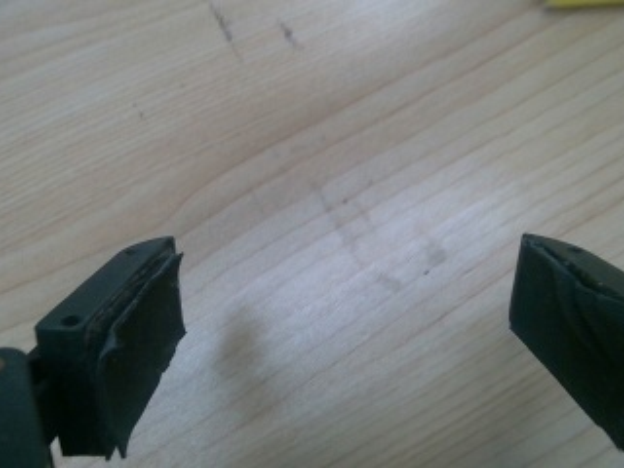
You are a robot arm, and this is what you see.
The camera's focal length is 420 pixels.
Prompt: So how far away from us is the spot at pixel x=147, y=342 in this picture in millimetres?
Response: It's about 78mm away.

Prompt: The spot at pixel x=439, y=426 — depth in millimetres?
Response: I'd say 111mm.

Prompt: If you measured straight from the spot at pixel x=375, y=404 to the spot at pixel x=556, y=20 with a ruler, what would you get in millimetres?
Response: I get 149mm.

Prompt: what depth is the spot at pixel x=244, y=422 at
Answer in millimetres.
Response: Estimated at 115mm.

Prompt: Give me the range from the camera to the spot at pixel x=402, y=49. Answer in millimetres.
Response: It's about 155mm away.

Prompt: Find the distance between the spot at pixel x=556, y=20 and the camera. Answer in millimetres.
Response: I'd say 155mm.

